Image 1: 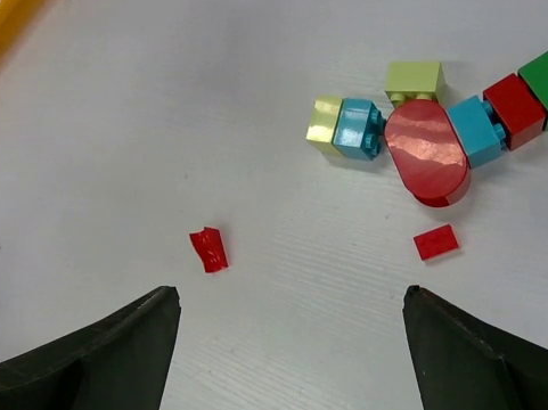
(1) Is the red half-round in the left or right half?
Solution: Right
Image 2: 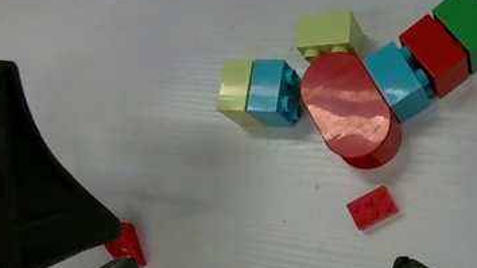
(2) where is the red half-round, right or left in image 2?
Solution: Right
